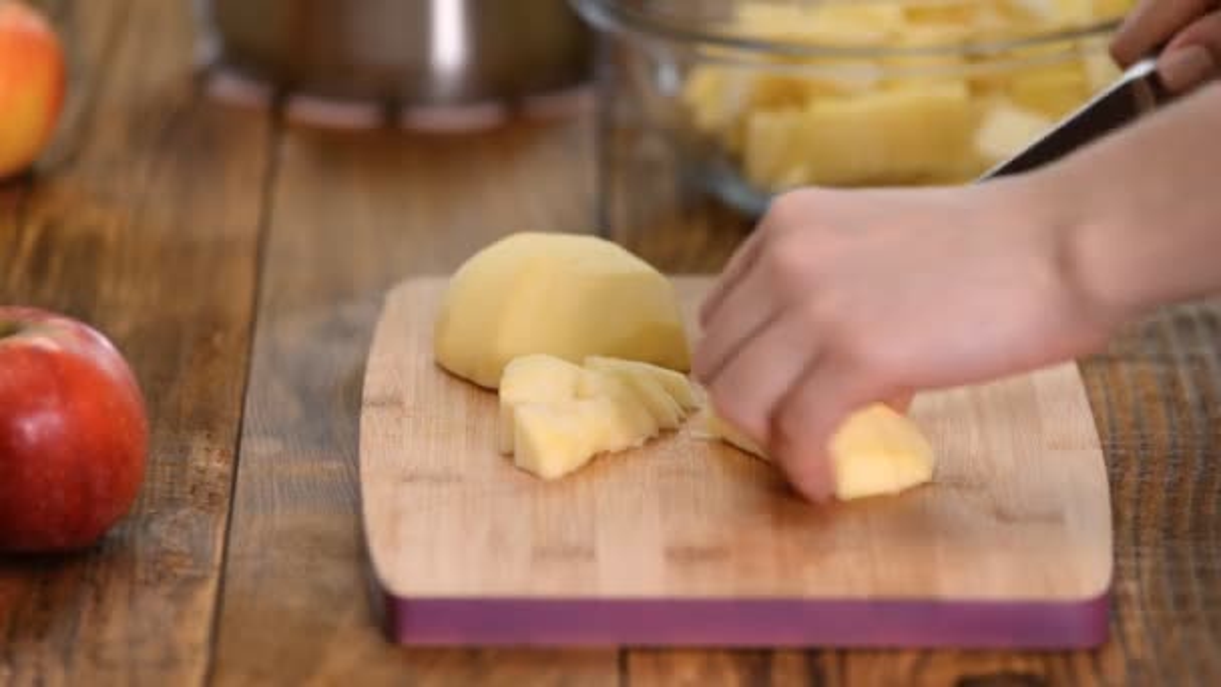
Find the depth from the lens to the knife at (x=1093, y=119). 102.7 centimetres.
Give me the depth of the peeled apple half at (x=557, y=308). 102.8 centimetres.
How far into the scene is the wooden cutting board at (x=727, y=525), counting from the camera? 94.0 centimetres.
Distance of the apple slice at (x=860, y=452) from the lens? 95.3 centimetres.
